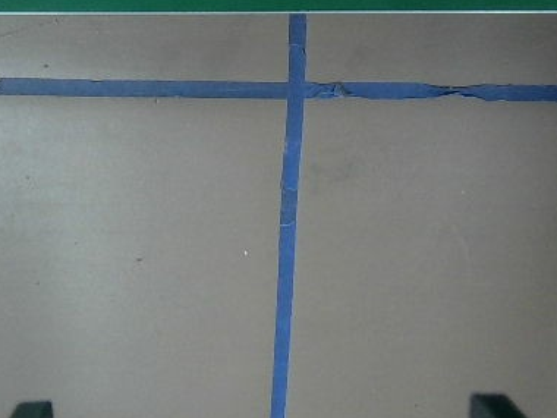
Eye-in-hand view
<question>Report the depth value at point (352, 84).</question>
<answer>40.2 cm</answer>
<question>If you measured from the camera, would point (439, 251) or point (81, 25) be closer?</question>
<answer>point (81, 25)</answer>
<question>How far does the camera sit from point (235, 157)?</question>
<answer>41.1 cm</answer>
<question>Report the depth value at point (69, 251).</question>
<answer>42.0 cm</answer>
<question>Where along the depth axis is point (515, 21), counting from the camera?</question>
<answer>40.0 cm</answer>
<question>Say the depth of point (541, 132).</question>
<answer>42.4 cm</answer>
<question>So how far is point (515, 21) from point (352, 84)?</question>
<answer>9.8 cm</answer>
